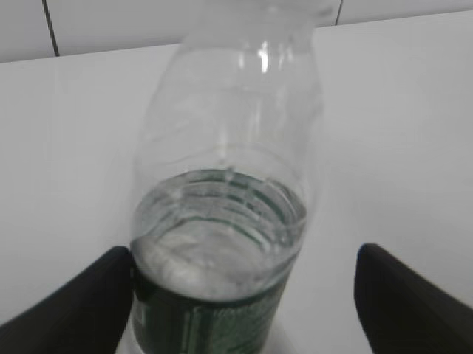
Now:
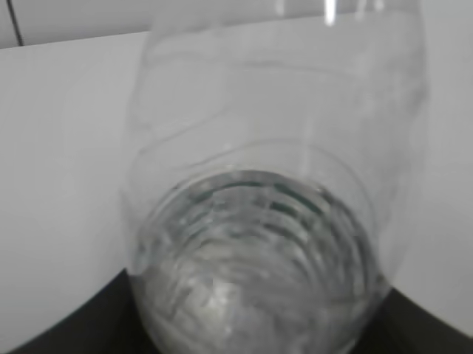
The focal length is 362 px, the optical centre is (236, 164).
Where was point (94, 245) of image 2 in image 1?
[128, 226]
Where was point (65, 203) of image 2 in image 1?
[104, 192]
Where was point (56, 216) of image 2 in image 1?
[98, 202]
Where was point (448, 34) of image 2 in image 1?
[453, 51]
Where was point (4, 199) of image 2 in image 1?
[55, 187]
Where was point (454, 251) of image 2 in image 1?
[430, 246]
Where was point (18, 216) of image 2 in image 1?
[67, 201]
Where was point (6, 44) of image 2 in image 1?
[45, 54]
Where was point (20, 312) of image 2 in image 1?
[71, 275]
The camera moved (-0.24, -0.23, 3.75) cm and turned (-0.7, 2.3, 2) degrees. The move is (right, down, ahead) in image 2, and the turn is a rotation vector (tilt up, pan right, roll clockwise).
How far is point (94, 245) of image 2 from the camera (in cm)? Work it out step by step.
Match in image 1: (128, 226)
Lens distortion: small
Corrected for the turn = (128, 226) rotated by (0.7, -2.3, -2) degrees = (114, 226)
Parallax in x = 114 − 94 = 20 px
Pixels from centre = 114 − 236 = -122 px
Depth = (focal length × move right − pixels from centre × move ahead) ÷ parallax = (362 × (-0.24) − (-122) × 3.75) ÷ 20 = (-86.88 − (-457.5)) ÷ 20 = 370.62 ÷ 20 = 18.5 cm
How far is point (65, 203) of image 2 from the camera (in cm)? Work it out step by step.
Match in image 1: (104, 192)
Lens distortion: small
Corrected for the turn = (104, 192) rotated by (0.7, -2.3, -2) degrees = (88, 193)
Parallax in x = 88 − 65 = 23 px
Pixels from centre = 88 − 236 = -148 px
Depth = (focal length × move right − pixels from centre × move ahead) ÷ parallax = (362 × (-0.24) − (-148) × 3.75) ÷ 23 = (-86.88 − (-555)) ÷ 23 = 468.12 ÷ 23 = 20.4 cm
